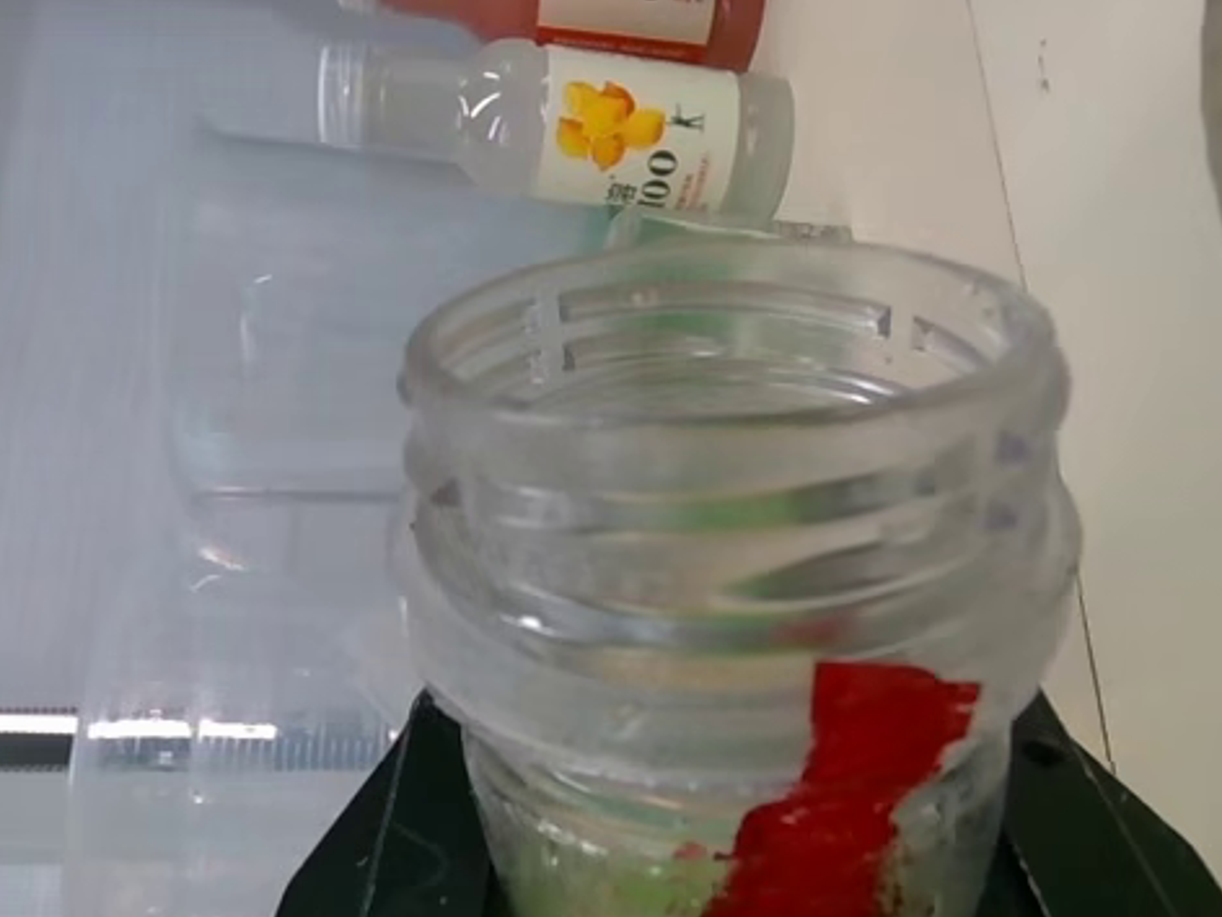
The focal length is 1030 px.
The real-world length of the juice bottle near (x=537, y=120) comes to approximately 18.9 cm.
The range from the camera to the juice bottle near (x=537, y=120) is 40.3 cm.
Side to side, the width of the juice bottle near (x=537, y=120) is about 5.9 cm.
